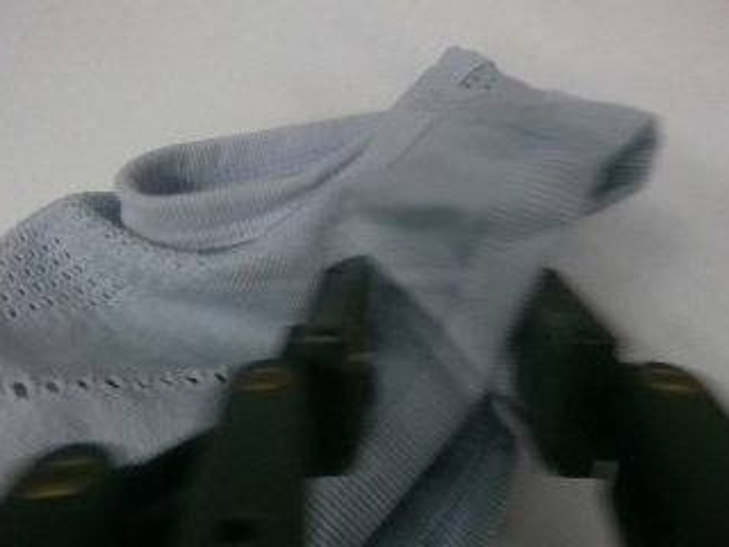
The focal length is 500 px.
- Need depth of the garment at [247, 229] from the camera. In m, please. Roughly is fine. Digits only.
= 0.13
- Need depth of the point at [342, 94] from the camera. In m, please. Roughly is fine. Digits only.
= 0.16
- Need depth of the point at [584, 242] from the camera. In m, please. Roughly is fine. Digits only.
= 0.13
